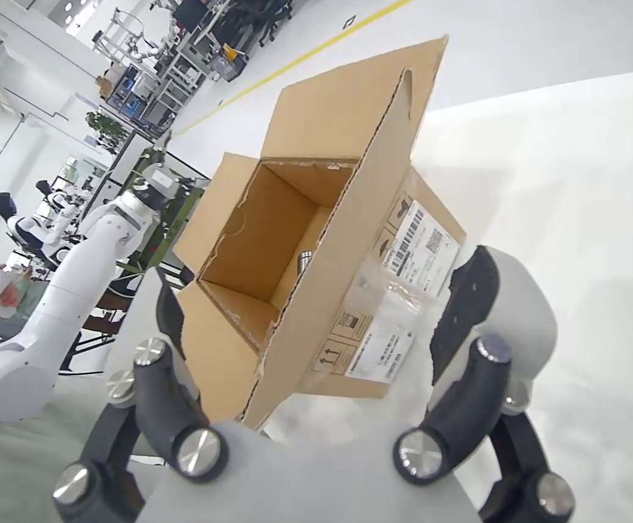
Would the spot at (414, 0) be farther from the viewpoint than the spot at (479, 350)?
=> Yes.
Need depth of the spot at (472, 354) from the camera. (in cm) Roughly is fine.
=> Approx. 7 cm.
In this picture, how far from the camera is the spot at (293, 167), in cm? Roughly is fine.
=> Approx. 41 cm.
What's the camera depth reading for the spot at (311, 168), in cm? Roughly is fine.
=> Approx. 38 cm.
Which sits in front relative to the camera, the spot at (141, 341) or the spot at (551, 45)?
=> The spot at (141, 341).
